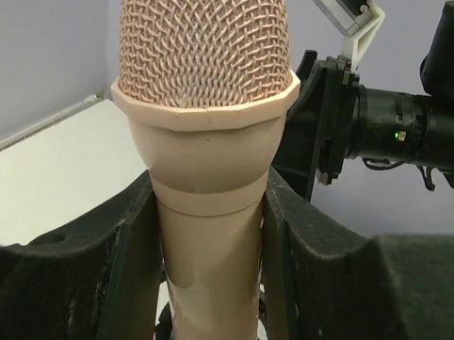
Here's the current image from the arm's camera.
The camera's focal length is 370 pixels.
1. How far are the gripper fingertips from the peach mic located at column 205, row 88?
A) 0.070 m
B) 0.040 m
A
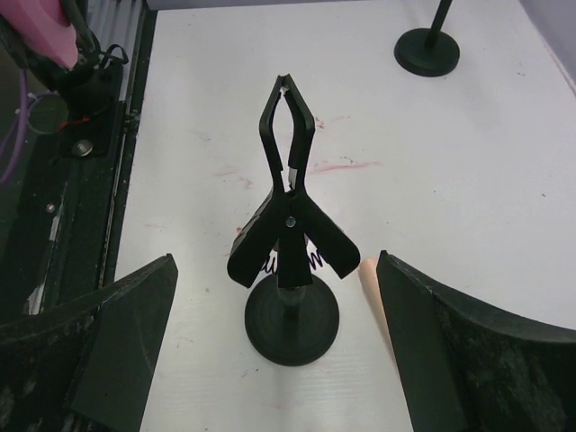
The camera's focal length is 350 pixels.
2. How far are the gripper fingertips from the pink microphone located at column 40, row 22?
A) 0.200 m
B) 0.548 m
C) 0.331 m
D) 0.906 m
A
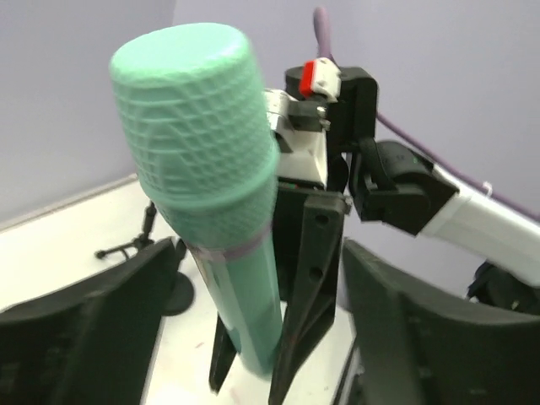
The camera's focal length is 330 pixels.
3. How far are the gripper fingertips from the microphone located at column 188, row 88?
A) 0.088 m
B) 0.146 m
A
